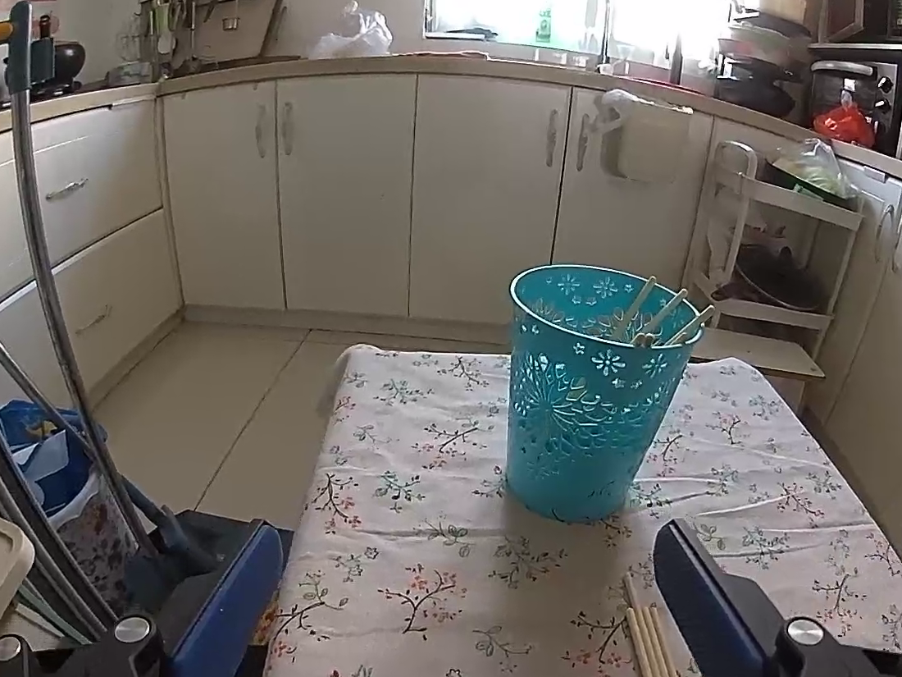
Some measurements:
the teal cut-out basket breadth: 4.3 in
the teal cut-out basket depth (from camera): 11.8 in
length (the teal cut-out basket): 7.5 in
